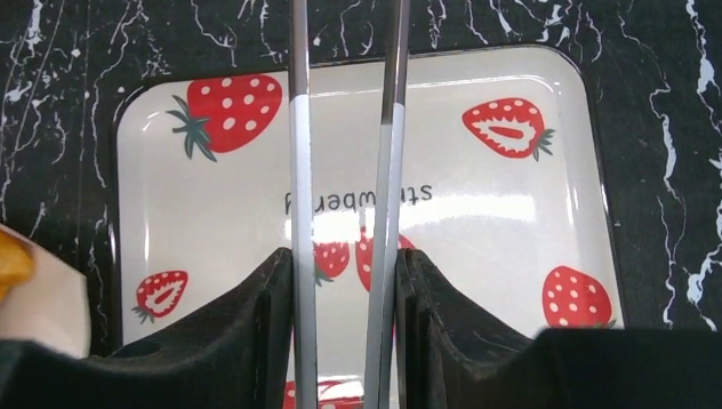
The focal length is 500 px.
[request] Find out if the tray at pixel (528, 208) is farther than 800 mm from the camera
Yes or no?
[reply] no
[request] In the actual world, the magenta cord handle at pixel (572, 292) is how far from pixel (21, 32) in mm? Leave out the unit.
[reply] no magenta cord handle in this image
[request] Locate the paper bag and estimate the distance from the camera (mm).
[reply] paper bag not visible
